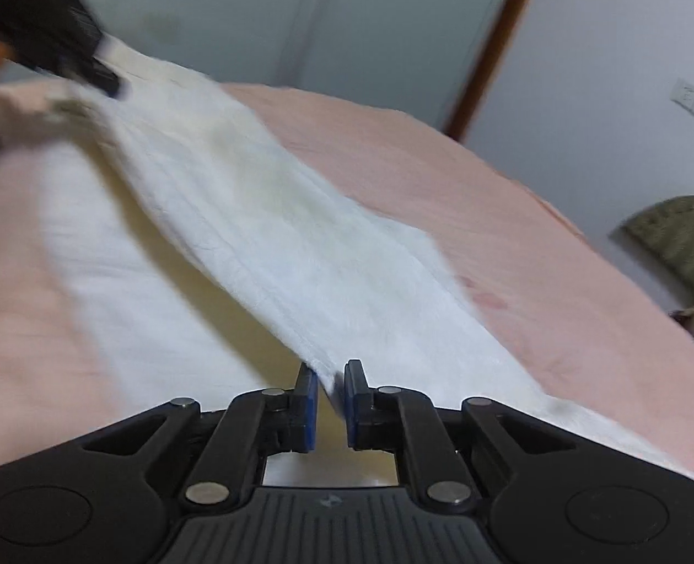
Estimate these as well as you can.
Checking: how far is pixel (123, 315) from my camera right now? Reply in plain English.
Looking through the camera, pixel (123, 315) is about 177 mm away.
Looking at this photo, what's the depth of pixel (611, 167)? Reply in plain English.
From the lens, pixel (611, 167) is about 1217 mm away.
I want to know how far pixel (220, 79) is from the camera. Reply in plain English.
The image puts pixel (220, 79) at a depth of 904 mm.
